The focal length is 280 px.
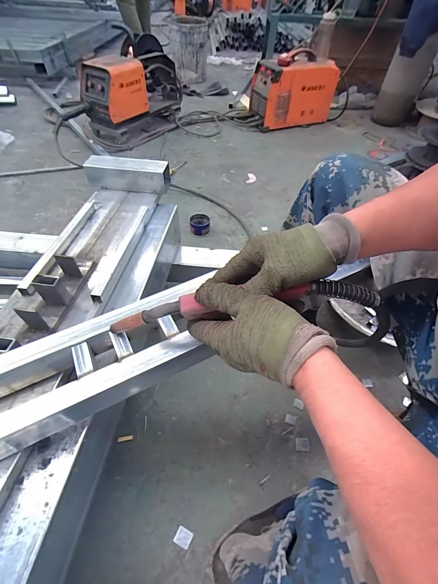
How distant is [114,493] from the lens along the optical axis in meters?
0.57

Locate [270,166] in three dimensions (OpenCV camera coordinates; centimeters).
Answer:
(26.0, -63.5, 142.9)

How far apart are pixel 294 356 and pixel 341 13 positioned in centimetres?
212.5

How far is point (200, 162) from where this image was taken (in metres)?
1.41

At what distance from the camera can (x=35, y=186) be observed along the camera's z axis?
1.18 meters

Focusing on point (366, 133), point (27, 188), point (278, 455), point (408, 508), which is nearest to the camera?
point (408, 508)

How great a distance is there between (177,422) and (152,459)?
8.8 centimetres

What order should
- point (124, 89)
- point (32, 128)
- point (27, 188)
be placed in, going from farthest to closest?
point (32, 128) > point (124, 89) > point (27, 188)

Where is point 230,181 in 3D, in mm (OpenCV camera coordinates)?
(51, -511, 1298)

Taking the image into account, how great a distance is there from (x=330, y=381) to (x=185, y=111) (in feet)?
6.08

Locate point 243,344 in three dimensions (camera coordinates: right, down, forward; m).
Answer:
(0.023, 0.048, 0.260)

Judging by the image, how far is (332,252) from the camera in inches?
11.77

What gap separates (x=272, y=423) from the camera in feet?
2.18

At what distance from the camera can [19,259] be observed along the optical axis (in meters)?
0.78

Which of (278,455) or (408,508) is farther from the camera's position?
(278,455)

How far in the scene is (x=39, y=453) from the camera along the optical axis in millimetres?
362

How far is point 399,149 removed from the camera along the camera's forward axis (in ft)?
4.98

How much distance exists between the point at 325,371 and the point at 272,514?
44.3 cm

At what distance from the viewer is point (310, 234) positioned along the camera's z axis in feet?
0.97

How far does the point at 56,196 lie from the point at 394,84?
1.99 metres

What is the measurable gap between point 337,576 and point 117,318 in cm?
34.4

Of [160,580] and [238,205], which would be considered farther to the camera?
[238,205]

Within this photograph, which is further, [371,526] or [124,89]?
[124,89]
